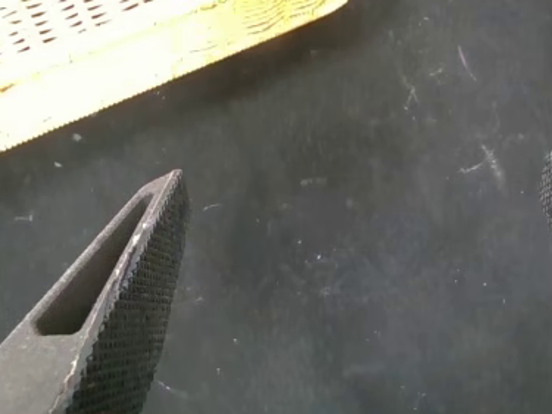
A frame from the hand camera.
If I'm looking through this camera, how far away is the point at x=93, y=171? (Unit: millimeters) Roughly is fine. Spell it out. Two hundred sixty-six millimetres.
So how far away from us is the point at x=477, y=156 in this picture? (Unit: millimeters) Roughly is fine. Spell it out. Two hundred eighty-one millimetres.
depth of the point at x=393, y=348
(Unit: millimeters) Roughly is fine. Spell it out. Two hundred fifty-eight millimetres.
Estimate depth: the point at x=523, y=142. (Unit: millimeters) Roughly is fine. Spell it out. Two hundred eighty-six millimetres.
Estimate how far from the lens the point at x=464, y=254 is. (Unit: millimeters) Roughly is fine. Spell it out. Two hundred seventy millimetres.
